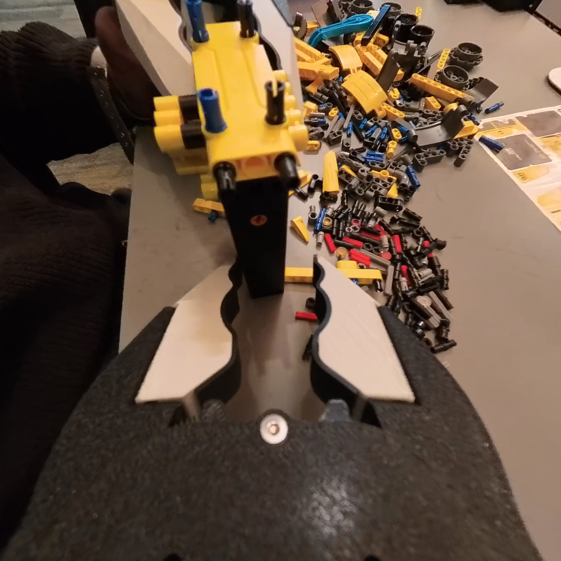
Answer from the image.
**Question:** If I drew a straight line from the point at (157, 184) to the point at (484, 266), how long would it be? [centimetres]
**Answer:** 28.3

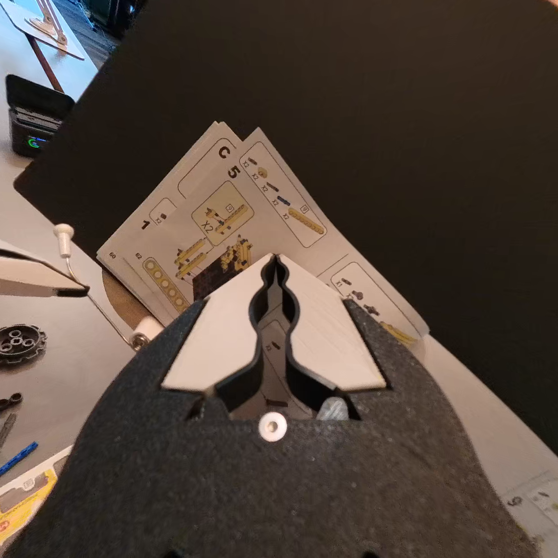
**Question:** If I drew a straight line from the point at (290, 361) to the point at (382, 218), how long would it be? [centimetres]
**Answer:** 10.1

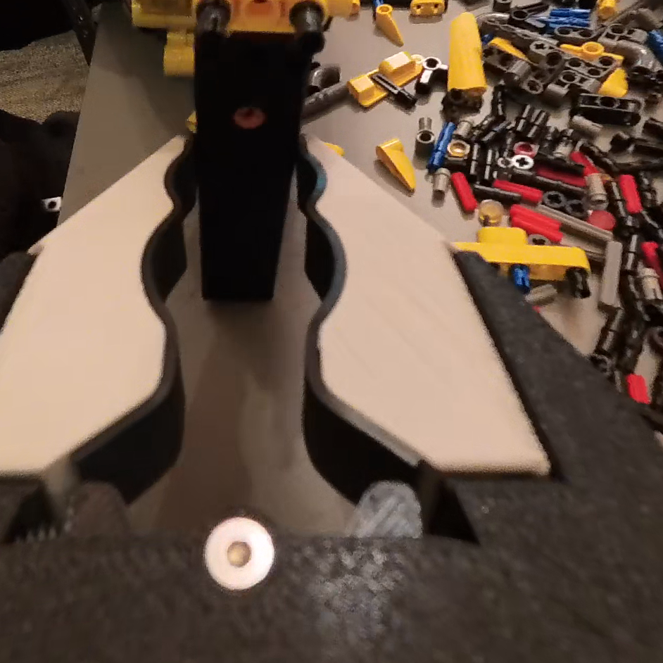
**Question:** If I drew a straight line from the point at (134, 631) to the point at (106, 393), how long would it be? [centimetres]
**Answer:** 2.8

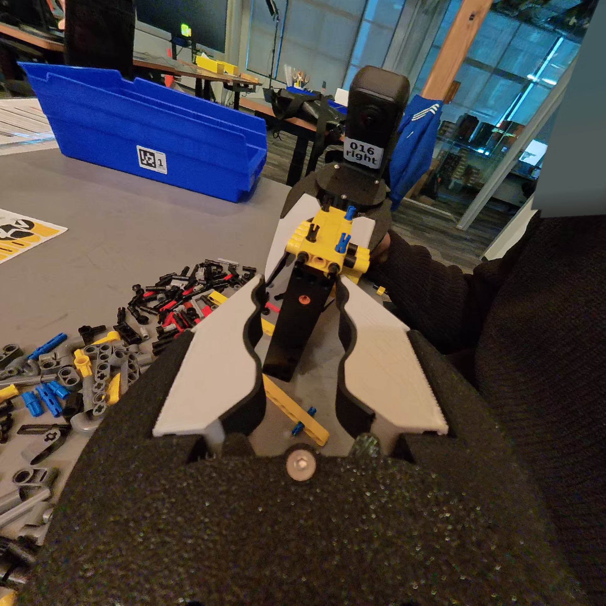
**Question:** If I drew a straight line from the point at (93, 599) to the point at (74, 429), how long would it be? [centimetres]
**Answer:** 14.4

